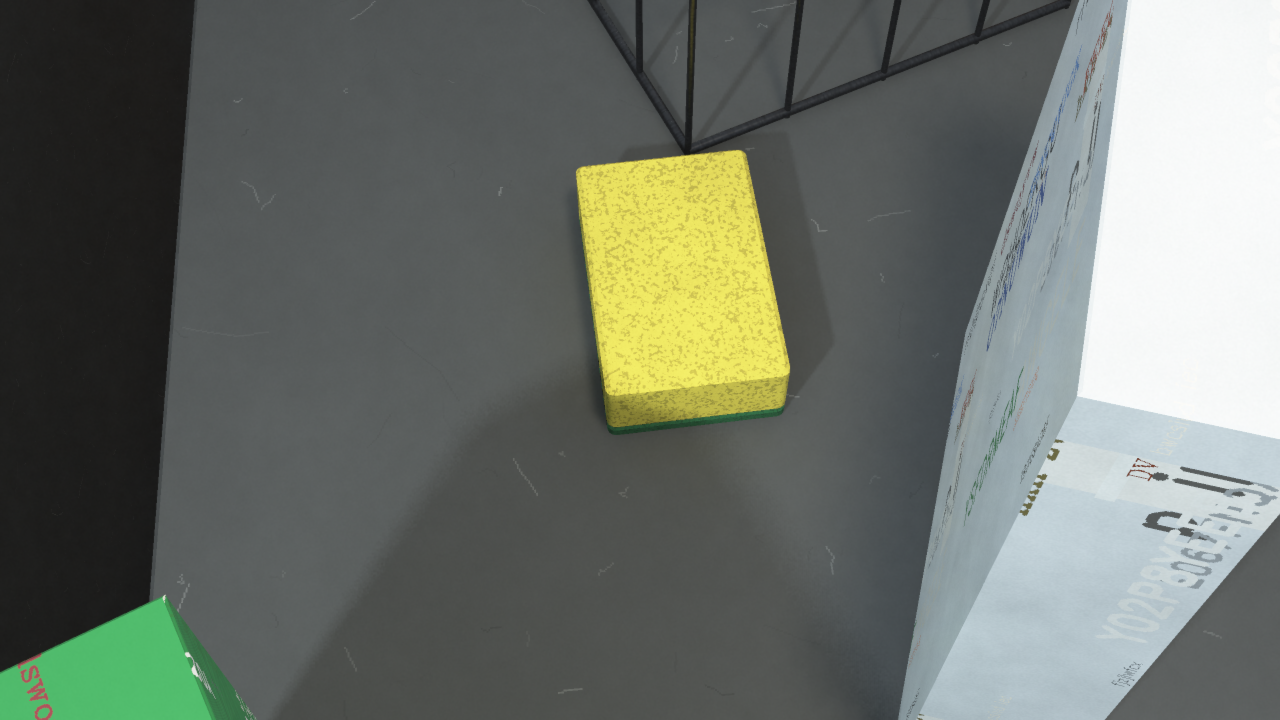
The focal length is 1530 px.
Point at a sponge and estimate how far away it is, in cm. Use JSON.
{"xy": [680, 293], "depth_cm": 62.3}
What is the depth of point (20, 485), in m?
0.884
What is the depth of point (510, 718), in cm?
57.2
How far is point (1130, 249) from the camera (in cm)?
32.9
